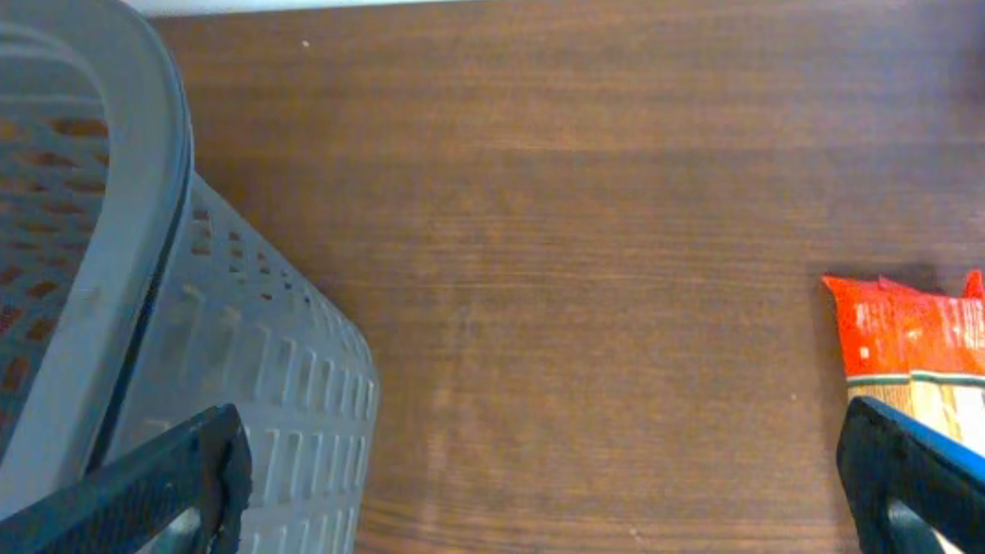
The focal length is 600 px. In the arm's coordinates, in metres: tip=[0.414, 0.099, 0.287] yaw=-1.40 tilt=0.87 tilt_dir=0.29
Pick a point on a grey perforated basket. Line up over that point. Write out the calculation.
Grey perforated basket: at (141, 319)
Going straight down, the gripper lands at: (608, 470)
Offset right in the picture ≈ -0.100 m
Offset up in the picture ≈ 0.026 m
Picture right, in the arm's axes = (cos(yaw), sin(yaw)) = (cos(-1.40), sin(-1.40)) = (0.170, -0.985)
Picture up, in the arm's axes = (-sin(yaw), cos(yaw)) = (0.985, 0.170)
Move = offset right × picture right + offset up × picture up = -0.100 × (0.170, -0.985) + 0.026 × (0.985, 0.170) = (0.009, 0.103) m
New position = tip + move = (0.414, 0.099) + (0.009, 0.103) = (0.423, 0.202) m
Distance to move = √(0.009² + 0.103²) = 0.103 m
Lined up before the move (within 0.02 m)? 0.103 ≥ 0.02, so no
